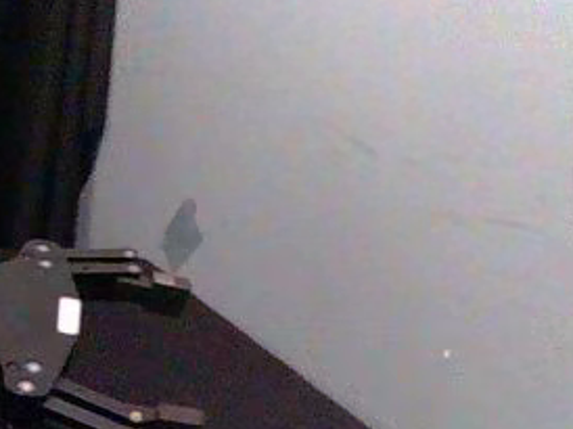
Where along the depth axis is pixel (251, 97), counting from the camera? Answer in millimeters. Close to 712 millimeters.
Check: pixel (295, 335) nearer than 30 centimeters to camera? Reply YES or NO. NO
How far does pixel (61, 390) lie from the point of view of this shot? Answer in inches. It's about 11.5 inches away.
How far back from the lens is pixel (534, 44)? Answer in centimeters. Approximately 50.1 centimeters.
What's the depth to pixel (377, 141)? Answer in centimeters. About 59.5 centimeters from the camera.
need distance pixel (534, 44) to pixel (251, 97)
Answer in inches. Around 10.6 inches.
